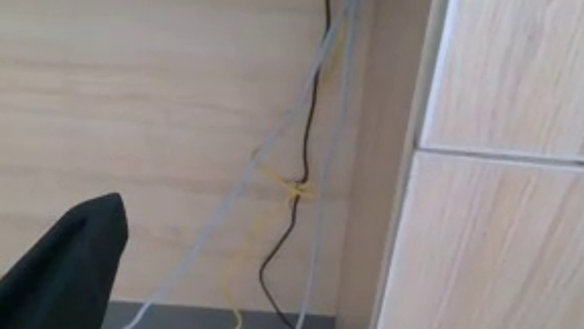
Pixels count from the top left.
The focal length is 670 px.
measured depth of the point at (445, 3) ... 31.5 cm
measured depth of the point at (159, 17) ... 94.0 cm
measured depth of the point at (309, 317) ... 127.6 cm
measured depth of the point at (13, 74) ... 102.4 cm
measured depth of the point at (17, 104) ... 105.9 cm
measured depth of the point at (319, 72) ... 95.1 cm
